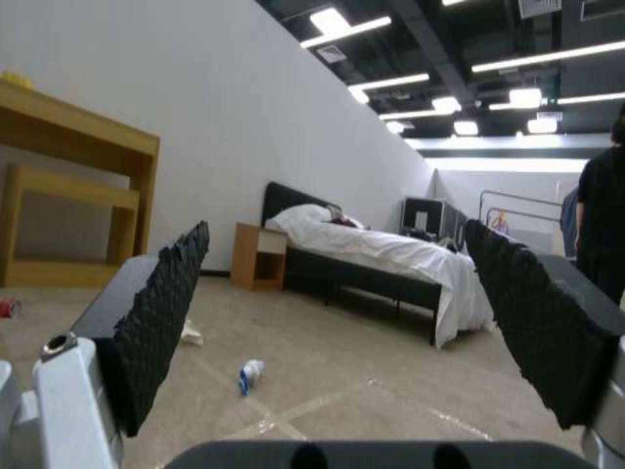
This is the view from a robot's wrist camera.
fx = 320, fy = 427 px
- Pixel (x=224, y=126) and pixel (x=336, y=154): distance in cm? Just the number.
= 176
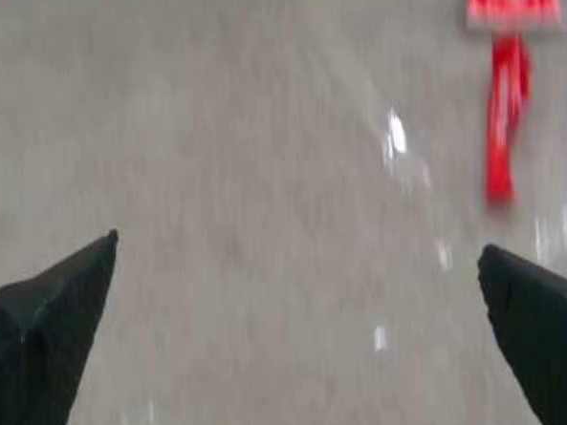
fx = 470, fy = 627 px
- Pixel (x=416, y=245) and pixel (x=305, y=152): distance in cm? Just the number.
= 18
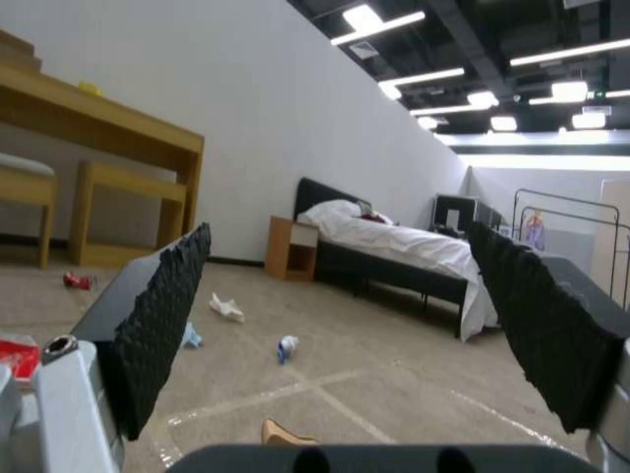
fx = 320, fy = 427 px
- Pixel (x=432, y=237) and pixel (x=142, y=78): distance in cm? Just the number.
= 246
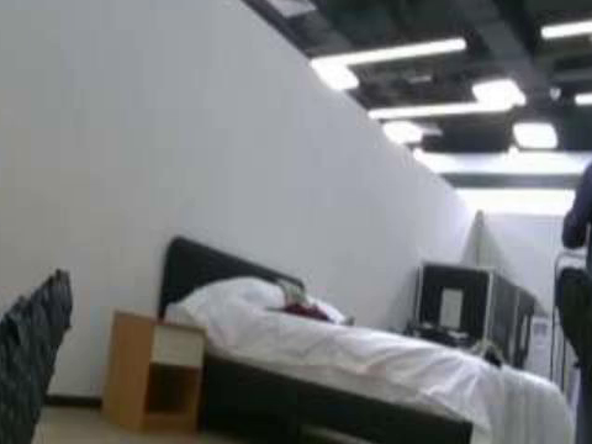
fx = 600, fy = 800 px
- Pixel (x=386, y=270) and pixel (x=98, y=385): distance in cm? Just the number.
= 319
